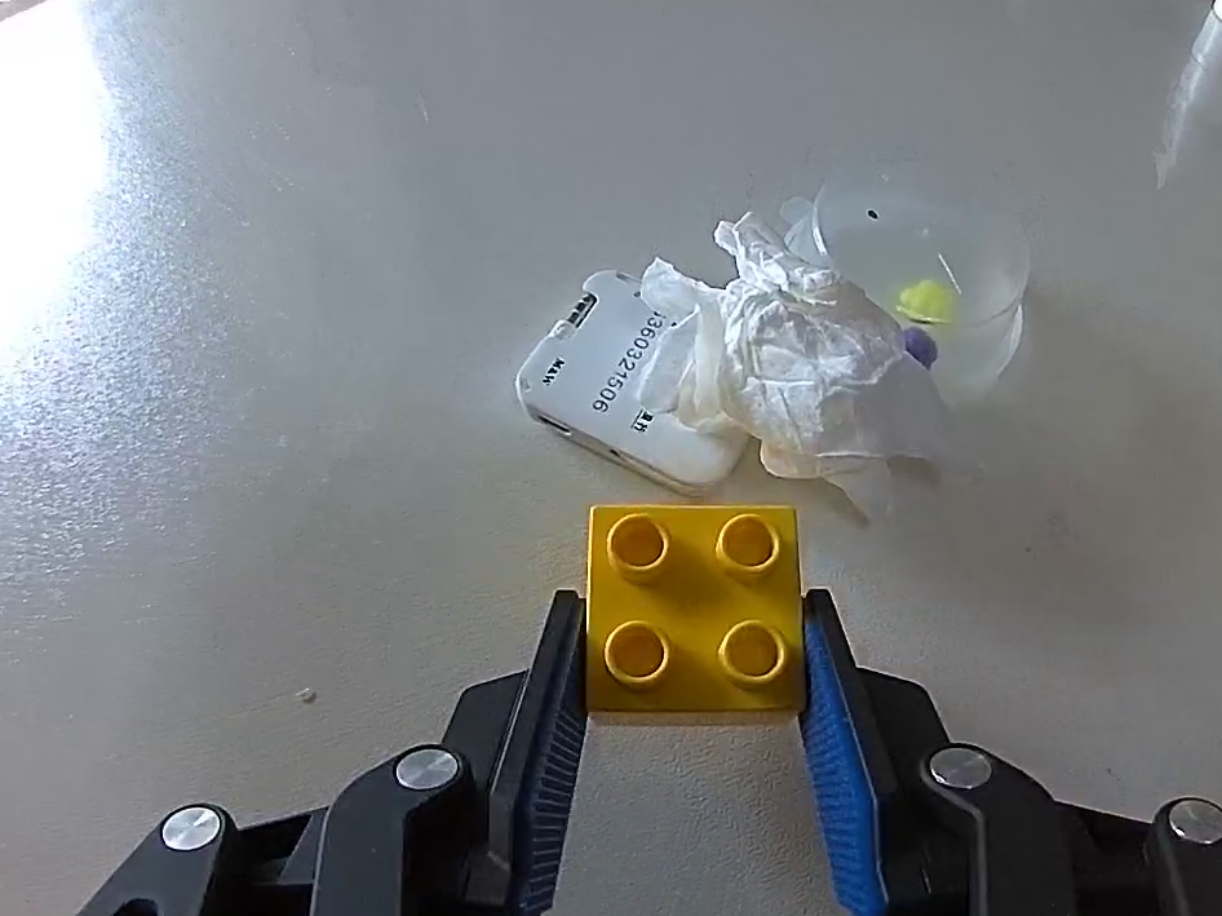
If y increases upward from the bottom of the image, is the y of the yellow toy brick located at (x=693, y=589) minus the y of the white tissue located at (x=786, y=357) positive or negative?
negative
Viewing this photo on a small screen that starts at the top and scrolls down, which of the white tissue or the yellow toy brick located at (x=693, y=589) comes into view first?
the white tissue
